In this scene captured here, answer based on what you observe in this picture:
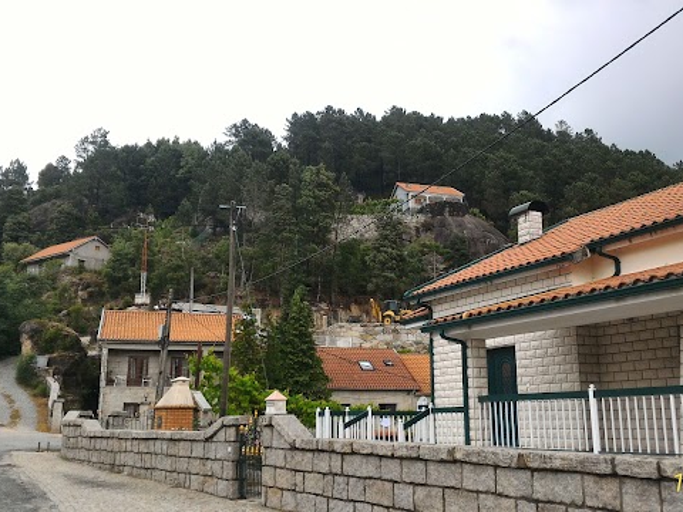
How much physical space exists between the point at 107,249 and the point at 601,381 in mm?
71975

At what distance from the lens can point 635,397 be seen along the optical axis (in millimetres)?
7539

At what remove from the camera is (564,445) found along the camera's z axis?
8564mm

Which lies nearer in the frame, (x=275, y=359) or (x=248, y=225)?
(x=275, y=359)

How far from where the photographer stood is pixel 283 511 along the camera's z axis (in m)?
10.3

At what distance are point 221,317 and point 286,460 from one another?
33870mm

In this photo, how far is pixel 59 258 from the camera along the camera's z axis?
2861 inches

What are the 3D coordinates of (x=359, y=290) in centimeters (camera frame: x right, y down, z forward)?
(164, 319, 6271)

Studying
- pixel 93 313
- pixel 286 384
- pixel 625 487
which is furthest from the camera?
pixel 93 313

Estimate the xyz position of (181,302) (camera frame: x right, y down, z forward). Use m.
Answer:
(-12.91, 3.74, 56.09)

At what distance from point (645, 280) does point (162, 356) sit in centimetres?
1986

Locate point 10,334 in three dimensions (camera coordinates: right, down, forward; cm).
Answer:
(-2356, 563, 5002)

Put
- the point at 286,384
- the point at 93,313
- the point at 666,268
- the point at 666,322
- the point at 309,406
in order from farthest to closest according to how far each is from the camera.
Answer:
the point at 93,313, the point at 286,384, the point at 309,406, the point at 666,322, the point at 666,268

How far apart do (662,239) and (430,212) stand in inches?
2630

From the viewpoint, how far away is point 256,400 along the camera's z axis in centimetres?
2461

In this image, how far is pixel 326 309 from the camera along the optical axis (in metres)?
59.6

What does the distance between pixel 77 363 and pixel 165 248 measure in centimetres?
2278

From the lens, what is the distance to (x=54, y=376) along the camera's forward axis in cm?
4217

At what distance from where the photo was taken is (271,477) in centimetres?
1071

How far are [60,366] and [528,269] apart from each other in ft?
124

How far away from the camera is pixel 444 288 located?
13.7 meters

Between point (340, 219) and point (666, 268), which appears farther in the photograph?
point (340, 219)

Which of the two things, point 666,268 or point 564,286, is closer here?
point 666,268
